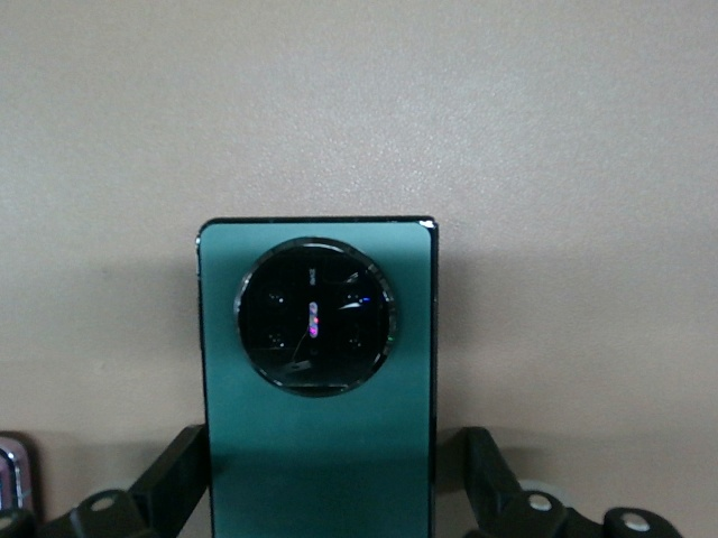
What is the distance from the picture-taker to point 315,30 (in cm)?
13.0

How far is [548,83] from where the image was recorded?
0.425 ft

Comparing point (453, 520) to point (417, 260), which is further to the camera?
point (453, 520)

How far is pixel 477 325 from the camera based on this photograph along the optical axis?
0.138 metres

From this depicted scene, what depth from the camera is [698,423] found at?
5.45 inches

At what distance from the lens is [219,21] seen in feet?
0.427

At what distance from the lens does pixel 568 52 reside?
0.128 meters

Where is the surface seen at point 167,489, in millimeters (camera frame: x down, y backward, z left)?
(61, -122, 55)

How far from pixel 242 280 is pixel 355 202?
0.136ft

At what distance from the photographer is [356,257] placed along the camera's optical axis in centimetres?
12.2

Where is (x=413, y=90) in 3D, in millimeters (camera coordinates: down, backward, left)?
(-56, -131, -15)

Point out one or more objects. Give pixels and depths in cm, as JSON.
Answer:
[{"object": "green phone", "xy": [319, 382], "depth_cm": 12.6}]

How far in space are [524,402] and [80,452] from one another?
0.489ft

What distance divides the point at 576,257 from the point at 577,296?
12 millimetres

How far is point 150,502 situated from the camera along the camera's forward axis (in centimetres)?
11.4

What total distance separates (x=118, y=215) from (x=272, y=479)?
0.314 feet
